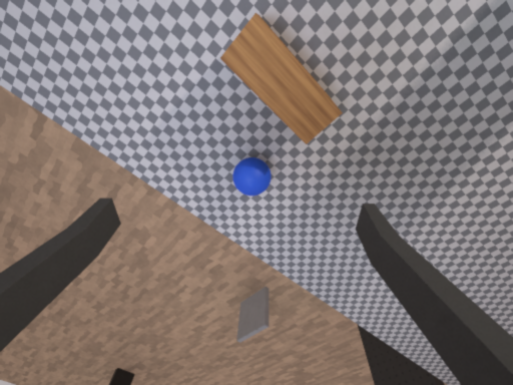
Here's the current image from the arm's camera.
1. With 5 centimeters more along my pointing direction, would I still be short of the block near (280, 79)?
Yes.
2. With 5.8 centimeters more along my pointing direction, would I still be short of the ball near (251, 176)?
Yes.
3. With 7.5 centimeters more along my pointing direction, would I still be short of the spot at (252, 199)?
Yes.
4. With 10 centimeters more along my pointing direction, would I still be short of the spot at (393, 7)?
Yes.
